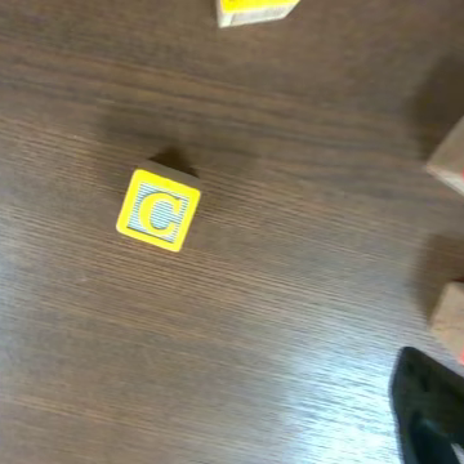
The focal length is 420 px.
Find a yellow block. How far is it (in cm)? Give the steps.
Location: (163, 195)
Edges: (126, 194), (192, 217)
Size in the image = √((192 - 126)² + (217 - 194)²) = 70 px
Physical size ≈ 3.0 cm
Depth = focal length × physical size / size in the image = 420 × 3.0 / 70 = 18.0 cm
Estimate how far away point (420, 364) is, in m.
0.084
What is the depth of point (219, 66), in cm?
19.0
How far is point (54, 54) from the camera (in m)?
0.193
